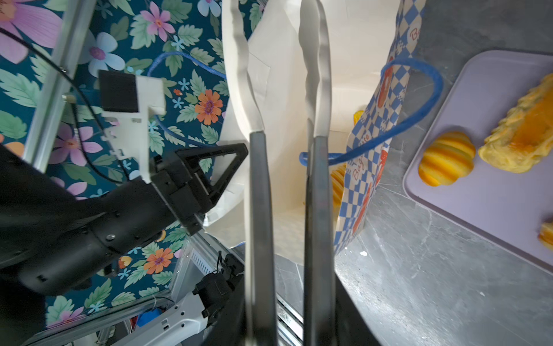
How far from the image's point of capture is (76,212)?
0.155m

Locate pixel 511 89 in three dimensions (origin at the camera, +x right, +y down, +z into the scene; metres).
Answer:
(0.364, -0.120, 0.316)

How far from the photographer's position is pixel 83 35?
1.188 ft

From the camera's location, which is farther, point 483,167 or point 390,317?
point 390,317

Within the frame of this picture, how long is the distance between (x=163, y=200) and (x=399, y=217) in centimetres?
38.8

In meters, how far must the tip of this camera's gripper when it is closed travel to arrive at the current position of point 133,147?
0.175

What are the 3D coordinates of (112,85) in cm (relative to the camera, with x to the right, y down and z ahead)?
(-14.8, -6.4, 16.1)

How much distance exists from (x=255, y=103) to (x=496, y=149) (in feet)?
1.245

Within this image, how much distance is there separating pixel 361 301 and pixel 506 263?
9.31 inches

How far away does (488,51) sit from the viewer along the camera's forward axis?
0.339 m

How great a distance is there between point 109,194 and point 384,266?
0.433 metres

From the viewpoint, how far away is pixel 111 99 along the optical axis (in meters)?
0.160

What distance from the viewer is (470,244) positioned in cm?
31.7

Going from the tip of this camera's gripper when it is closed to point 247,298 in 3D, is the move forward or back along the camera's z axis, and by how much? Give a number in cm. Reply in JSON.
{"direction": "back", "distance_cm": 3.3}

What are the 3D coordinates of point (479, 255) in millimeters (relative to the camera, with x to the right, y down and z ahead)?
(305, 134, 310)

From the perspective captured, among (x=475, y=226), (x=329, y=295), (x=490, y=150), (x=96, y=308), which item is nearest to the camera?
(x=329, y=295)

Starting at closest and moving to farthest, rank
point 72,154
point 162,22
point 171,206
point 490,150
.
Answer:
point 171,206, point 490,150, point 72,154, point 162,22

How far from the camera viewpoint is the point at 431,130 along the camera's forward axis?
0.365 metres

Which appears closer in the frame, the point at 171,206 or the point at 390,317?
the point at 171,206

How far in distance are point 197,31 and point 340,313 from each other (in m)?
0.681

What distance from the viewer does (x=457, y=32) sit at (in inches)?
14.46

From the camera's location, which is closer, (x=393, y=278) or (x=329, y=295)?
(x=329, y=295)

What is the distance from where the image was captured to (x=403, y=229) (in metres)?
0.368

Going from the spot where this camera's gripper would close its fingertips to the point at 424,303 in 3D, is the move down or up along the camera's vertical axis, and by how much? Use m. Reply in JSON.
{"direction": "down", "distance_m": 0.172}

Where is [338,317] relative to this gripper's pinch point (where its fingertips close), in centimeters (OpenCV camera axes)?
(1.7, -0.6, -3.3)

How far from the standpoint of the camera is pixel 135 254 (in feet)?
1.947

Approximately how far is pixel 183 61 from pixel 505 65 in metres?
0.700
